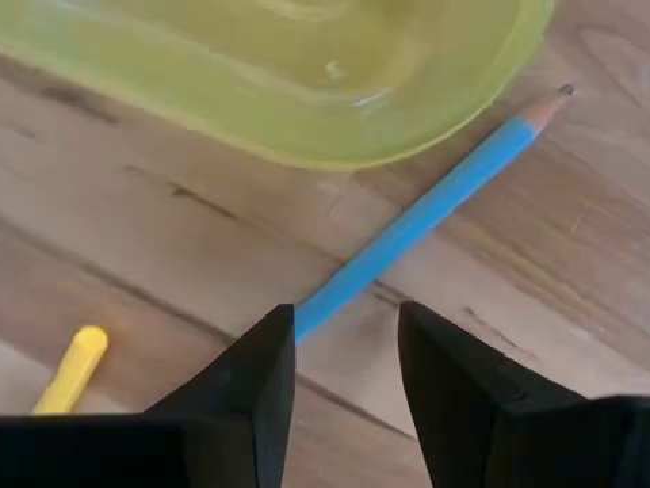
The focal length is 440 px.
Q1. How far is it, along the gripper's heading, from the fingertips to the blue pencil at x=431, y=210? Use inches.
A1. about 0.3 in

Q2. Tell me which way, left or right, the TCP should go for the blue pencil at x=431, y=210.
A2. right

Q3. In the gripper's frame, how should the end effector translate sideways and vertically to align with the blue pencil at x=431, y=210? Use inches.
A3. 0.8 in to the right, 1.0 in up

